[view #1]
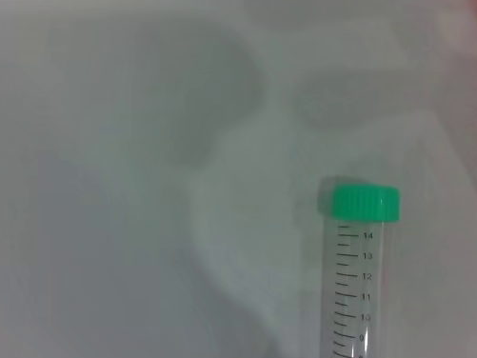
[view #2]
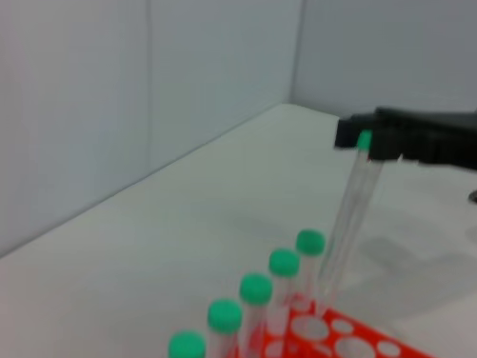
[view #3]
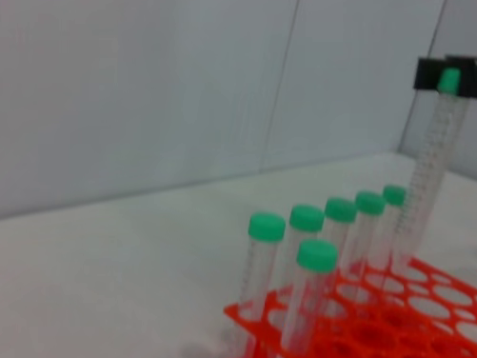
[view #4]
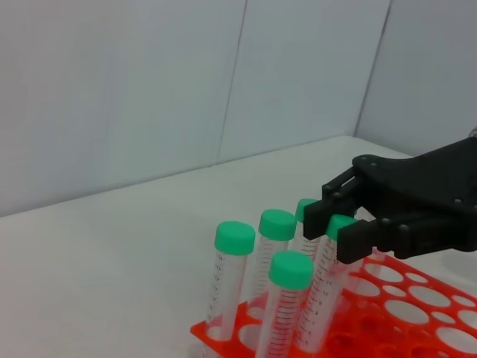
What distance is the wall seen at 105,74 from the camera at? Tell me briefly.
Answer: Depth: 22.1 in.
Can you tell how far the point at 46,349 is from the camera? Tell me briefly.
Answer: Depth: 14.5 in.
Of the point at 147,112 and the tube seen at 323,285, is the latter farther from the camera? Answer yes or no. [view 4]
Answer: No.
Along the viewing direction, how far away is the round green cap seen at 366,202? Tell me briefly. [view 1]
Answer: Looks like 7.7 in.
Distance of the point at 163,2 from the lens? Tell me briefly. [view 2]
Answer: Estimated at 25.4 in.
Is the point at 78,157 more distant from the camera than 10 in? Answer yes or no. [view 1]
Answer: No.
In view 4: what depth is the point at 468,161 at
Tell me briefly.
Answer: Around 13.1 in.
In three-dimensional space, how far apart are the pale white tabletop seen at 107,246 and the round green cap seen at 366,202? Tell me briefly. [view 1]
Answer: Somewhere around 3.4 in.
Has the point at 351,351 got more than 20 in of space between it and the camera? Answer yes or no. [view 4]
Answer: No.
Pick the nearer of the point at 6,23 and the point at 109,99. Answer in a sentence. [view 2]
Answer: The point at 6,23 sits closer.
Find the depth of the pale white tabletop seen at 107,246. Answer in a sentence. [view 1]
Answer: The pale white tabletop seen at 107,246 sits about 7.5 in away.
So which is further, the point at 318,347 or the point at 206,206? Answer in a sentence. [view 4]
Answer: It's the point at 206,206.
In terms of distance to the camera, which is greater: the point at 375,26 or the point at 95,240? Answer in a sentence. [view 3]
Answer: My answer is the point at 375,26.
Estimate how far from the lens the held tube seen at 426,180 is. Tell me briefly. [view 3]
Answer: About 17.4 in.
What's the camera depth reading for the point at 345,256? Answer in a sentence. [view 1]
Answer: It's roughly 7.9 in from the lens.
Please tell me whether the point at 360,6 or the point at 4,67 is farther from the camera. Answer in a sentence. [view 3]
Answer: The point at 360,6 is farther.
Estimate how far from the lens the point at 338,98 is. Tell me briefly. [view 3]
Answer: Estimated at 34.0 in.
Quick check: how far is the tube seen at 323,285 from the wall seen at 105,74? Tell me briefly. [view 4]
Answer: roughly 13.3 in
